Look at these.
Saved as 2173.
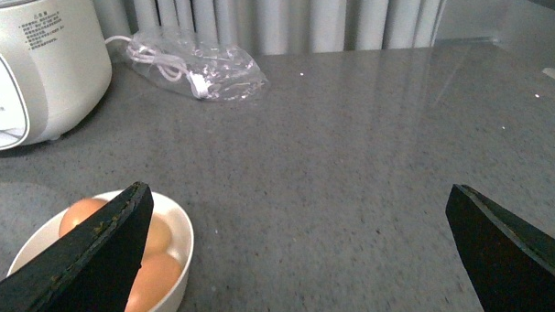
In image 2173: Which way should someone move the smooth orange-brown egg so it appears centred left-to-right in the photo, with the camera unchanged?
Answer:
Right
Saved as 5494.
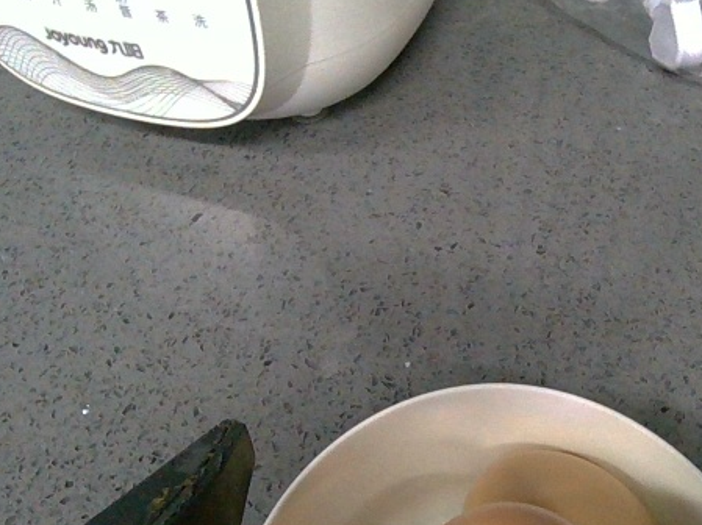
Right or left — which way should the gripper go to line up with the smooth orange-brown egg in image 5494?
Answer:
Right
